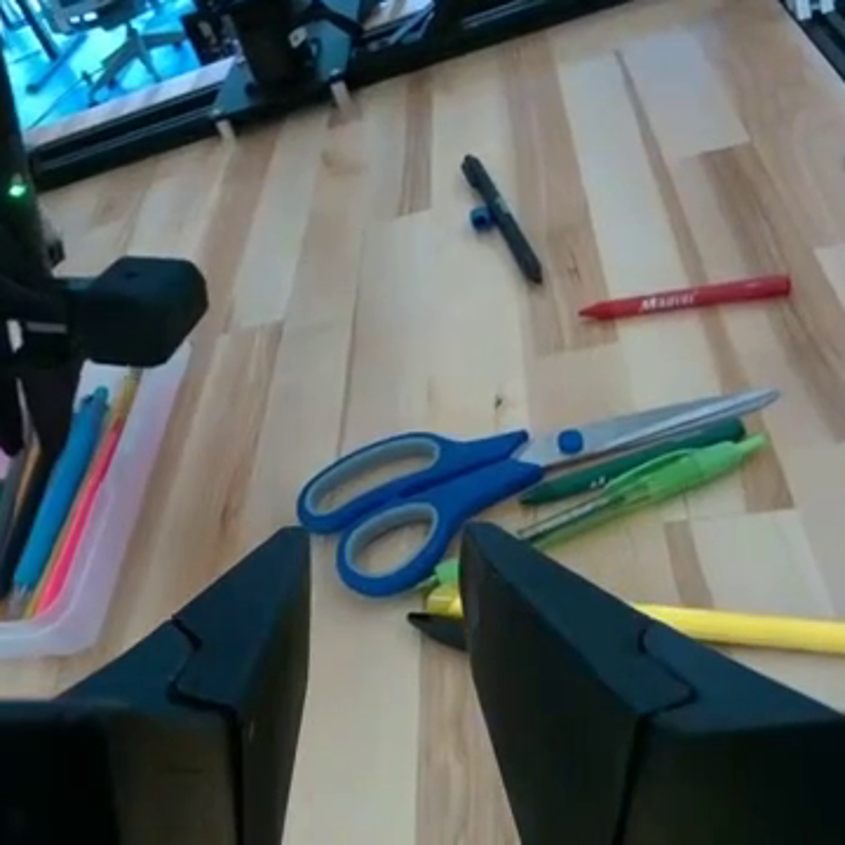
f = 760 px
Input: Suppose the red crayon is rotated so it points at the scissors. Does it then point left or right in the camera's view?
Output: Left
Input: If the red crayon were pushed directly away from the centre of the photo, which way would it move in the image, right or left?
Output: Right
